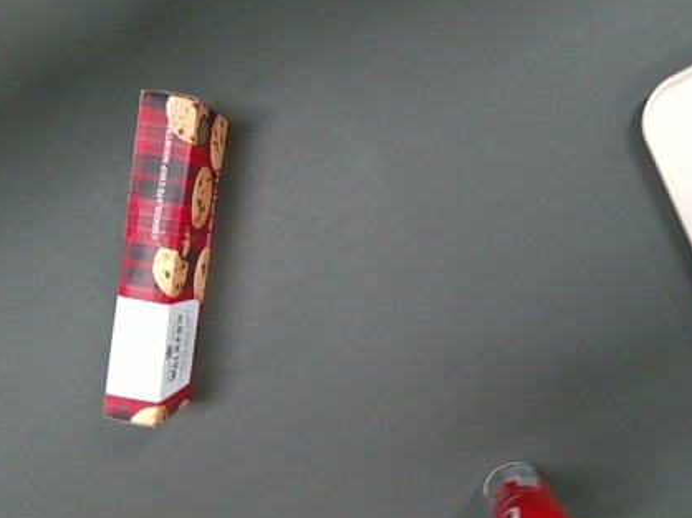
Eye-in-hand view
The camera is 53.3 centimeters above the table.
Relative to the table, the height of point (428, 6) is 0.0 centimeters.
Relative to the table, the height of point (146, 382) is 8.5 centimeters.
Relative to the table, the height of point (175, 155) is 8.2 centimeters.
